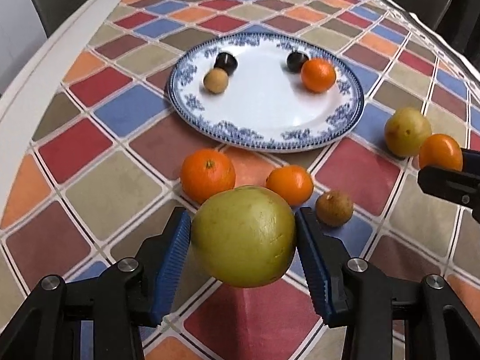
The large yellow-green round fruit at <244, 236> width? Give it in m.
Approximately 0.043 metres.
